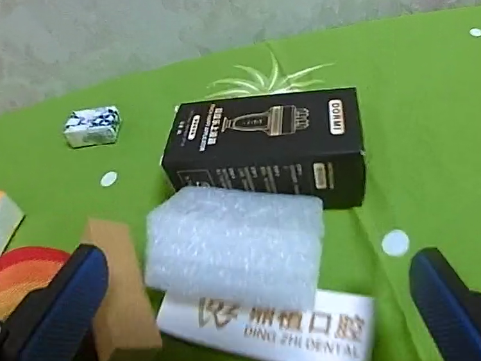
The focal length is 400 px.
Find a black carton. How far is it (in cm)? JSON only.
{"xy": [267, 146], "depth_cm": 15.4}
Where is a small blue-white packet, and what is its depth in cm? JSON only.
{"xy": [93, 125], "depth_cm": 22.0}
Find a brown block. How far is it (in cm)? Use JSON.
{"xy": [119, 293], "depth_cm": 13.9}
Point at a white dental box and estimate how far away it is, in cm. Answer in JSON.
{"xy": [272, 330], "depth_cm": 12.8}
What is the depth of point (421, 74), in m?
0.227
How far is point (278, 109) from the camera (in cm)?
16.6
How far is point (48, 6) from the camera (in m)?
0.232
